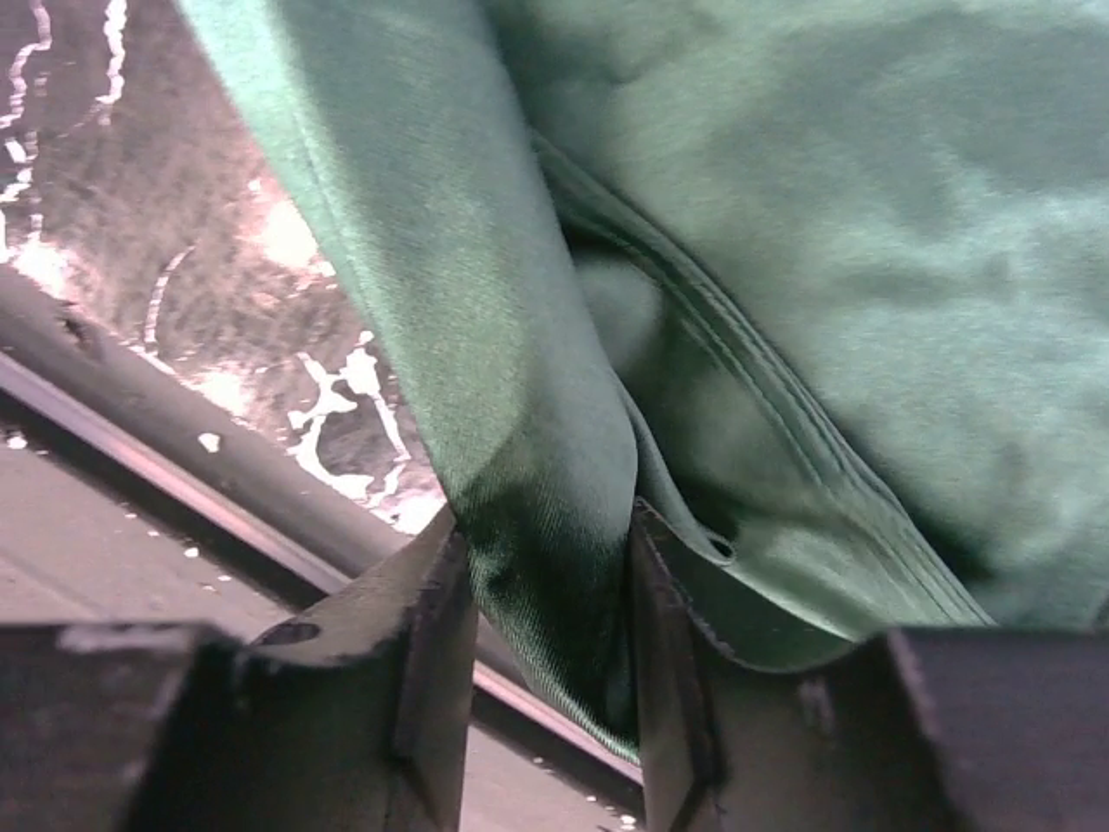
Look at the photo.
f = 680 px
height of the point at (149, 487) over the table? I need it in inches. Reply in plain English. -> Its height is 0.0 inches.
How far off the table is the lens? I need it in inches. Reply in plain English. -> The camera is at 5.2 inches.
